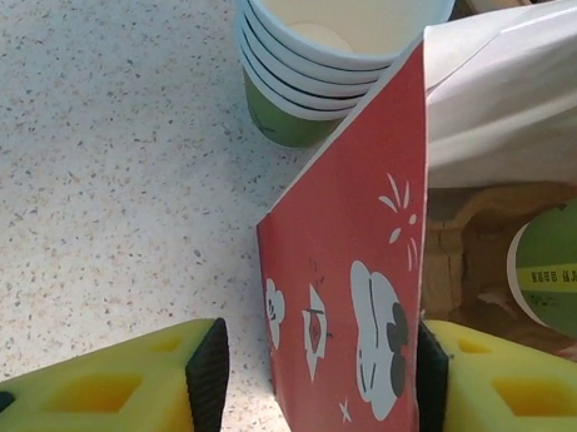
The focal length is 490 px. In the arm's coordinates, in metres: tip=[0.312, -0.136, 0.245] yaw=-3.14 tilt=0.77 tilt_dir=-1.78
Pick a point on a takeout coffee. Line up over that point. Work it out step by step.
Takeout coffee: at (562, 279)
Spot straight below the gripper: (249, 315)
Error right in the image ≈ 0.118 m
Error up in the image ≈ 0.018 m
Image right, in the arm's axes = (cos(yaw), sin(yaw)) = (cos(-3.14), sin(-3.14)) = (-1.000, -0.002)
Image up, in the arm's axes = (-sin(yaw), cos(yaw)) = (0.002, -1.000)
Move = error right × image right + error up × image up = 0.118 × (-1.000, -0.002) + 0.018 × (0.002, -1.000) = (-0.118, -0.018) m
New position = tip + move = (0.312, -0.136) + (-0.118, -0.018) = (0.194, -0.154) m
Length of the move = √((-0.118)² + (-0.018)²) = 0.119 m
Lined up before moving (within 0.02 m)? 0.119 ≥ 0.02, so no
